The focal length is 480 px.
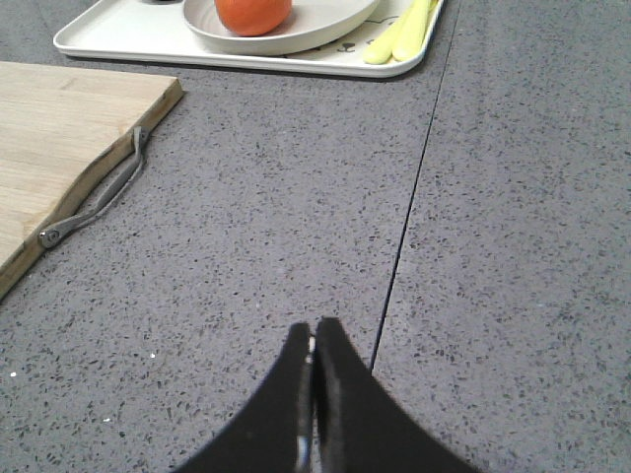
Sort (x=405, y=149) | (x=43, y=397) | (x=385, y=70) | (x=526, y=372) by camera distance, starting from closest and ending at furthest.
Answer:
1. (x=526, y=372)
2. (x=43, y=397)
3. (x=405, y=149)
4. (x=385, y=70)

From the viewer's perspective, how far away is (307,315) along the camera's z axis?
0.26 m

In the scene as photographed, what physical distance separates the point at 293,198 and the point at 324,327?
0.706 ft

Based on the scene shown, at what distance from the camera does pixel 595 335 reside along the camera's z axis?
23.1 centimetres

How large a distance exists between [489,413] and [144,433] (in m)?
0.16

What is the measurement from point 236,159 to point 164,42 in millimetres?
213

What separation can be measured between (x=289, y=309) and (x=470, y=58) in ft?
0.90

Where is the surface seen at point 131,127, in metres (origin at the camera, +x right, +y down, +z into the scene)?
(-0.137, -0.074, 0.371)

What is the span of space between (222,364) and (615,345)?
0.19 meters

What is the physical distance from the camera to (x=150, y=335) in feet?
0.86

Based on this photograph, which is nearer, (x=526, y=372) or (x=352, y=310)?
(x=526, y=372)

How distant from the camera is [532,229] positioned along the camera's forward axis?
0.28m

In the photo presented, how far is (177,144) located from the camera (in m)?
0.38

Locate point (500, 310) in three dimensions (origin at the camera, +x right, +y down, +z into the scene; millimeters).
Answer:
(94, 43, 245)

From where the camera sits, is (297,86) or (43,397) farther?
(297,86)

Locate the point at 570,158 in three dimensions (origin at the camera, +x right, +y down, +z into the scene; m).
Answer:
(0.164, -0.043, 0.312)

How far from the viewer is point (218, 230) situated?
0.31 meters

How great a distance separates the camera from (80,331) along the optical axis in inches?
10.60

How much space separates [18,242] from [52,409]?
0.11 metres

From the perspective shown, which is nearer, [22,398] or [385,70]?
[22,398]

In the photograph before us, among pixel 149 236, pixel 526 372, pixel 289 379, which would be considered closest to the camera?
pixel 289 379

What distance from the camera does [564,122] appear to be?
1.103 feet

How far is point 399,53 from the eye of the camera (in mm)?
405
